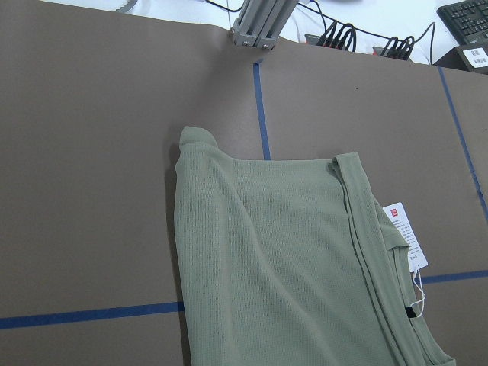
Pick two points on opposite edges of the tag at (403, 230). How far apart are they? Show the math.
Physical span ≈ 10.0 cm
Edge pixels: (392, 204), (419, 268)
Span in pixels = √((419 - 392)² + (268 - 204)²) = 69 px
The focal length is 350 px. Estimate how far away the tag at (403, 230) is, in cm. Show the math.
Depth = focal length × physical span / span in pixels = 350 × 10.0 / 69 = 50.7 cm
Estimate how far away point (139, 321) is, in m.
0.375
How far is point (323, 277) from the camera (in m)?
0.459
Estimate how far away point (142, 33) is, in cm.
50.0
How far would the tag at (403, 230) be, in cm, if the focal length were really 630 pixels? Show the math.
Depth = focal length × physical span / span in pixels = 630 × 10.0 / 69 = 91.3 cm
